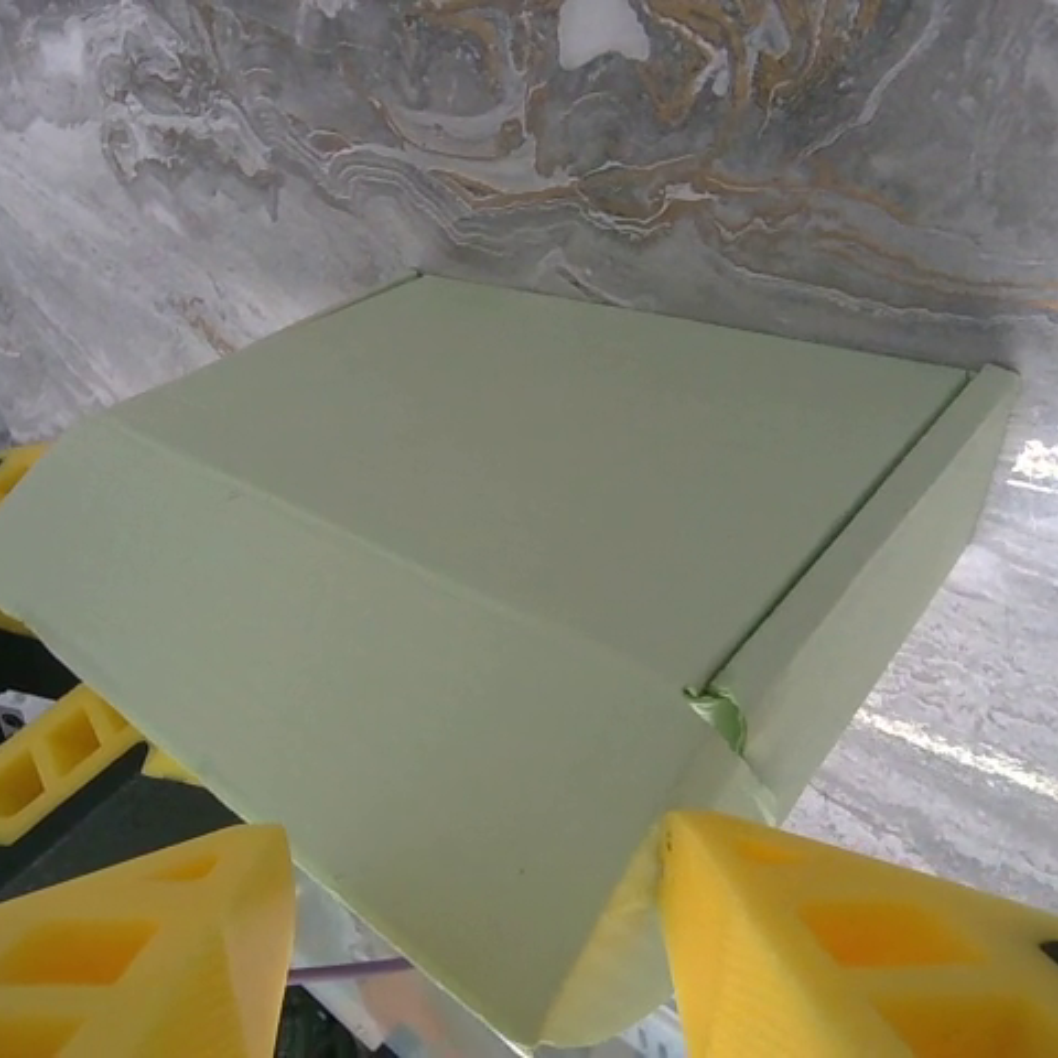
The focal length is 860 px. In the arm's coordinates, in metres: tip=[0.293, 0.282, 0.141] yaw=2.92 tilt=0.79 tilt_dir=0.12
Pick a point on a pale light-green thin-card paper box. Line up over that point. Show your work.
Pale light-green thin-card paper box: at (415, 567)
Where the gripper would land: (500, 830)
Error right in the picture ~ -0.036 m
Error up in the picture ~ 0.002 m
Picture right, in the arm's axes = (cos(yaw), sin(yaw)) = (cos(2.92), sin(2.92)) = (-0.976, 0.220)
Picture up, in the arm's axes = (-sin(yaw), cos(yaw)) = (-0.220, -0.976)
Move = error right * picture right + error up * picture up = -0.036 * (-0.976, 0.220) + 0.002 * (-0.220, -0.976) = (0.035, -0.010) m
Target = tip + move = (0.293, 0.282) + (0.035, -0.010) = (0.328, 0.272) m
Distance to move = sqrt(0.035**2 + (-0.010)**2) = 0.036 m
Lined up before moving (within 0.02 m)? 0.036 >= 0.02, so no
